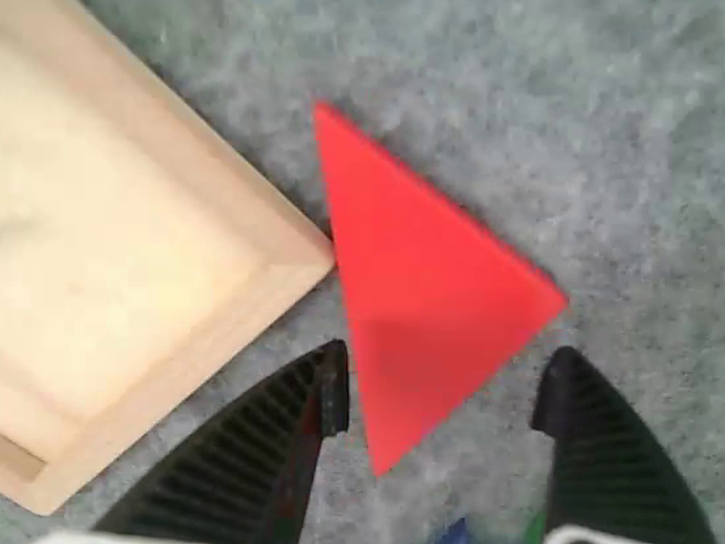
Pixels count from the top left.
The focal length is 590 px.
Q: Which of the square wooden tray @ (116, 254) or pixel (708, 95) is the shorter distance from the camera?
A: pixel (708, 95)
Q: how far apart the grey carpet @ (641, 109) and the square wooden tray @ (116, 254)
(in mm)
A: 117
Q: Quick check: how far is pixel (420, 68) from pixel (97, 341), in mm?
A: 101
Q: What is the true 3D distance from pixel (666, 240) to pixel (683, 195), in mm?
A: 11
